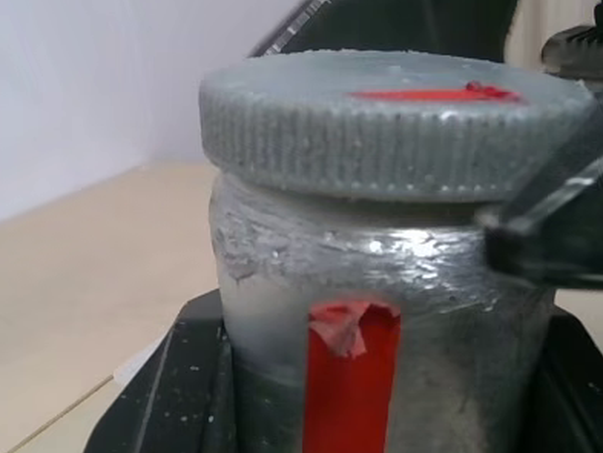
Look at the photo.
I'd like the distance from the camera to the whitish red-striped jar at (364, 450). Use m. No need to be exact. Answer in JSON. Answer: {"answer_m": 0.06}
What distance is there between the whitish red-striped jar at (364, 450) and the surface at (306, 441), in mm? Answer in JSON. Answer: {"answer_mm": 6}
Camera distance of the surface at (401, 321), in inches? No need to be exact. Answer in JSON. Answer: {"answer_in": 2}
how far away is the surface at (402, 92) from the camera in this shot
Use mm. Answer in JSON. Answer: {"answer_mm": 59}
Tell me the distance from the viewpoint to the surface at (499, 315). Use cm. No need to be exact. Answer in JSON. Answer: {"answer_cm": 6}
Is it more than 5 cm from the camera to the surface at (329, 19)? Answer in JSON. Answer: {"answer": true}
